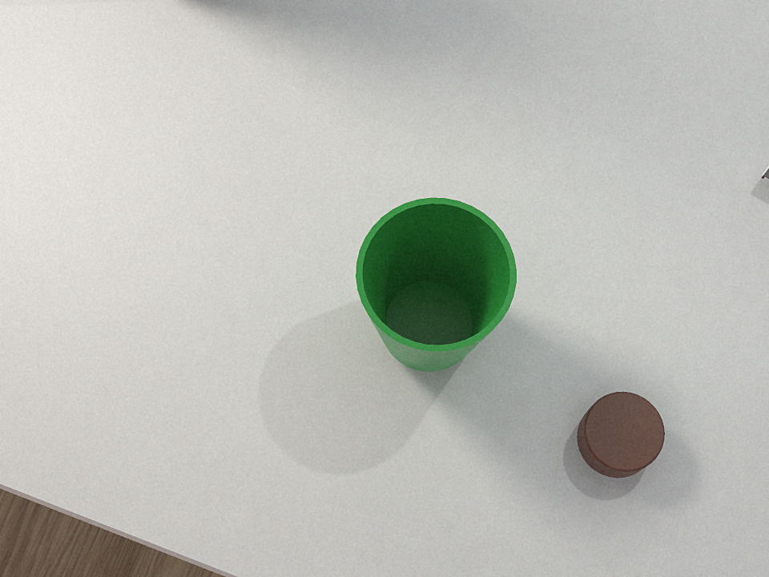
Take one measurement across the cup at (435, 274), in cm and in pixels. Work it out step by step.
Physical size ≈ 7.4 cm
Edge pixels: (377, 330), (493, 220)
Size in the image = √((493 − 377)² + (330 − 220)²) = 160 px
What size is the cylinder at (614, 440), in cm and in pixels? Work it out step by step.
Physical size ≈ 4.3 cm
Edge pixels: (589, 466), (651, 404)
Size in the image = √((651 − 589)² + (466 − 404)²) = 88 px
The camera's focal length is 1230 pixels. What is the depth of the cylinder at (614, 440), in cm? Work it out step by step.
Depth = focal length × physical size ÷ size in the image = 1230 × 4.3 ÷ 88 = 60.1 cm
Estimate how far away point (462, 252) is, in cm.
60.2
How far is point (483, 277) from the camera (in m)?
0.601
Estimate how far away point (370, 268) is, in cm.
57.4
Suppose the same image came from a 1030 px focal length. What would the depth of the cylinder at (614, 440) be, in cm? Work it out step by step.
Depth = focal length × physical size ÷ size in the image = 1030 × 4.3 ÷ 88 = 50.3 cm
